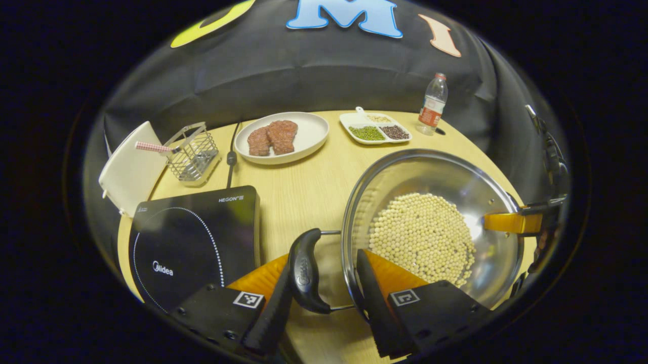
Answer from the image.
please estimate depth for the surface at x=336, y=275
15.9 centimeters.
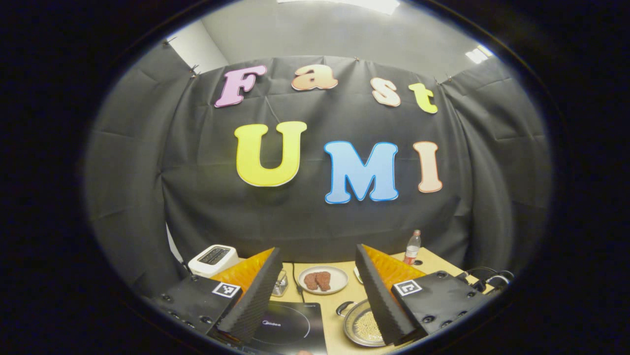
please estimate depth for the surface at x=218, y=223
67.9 centimeters.
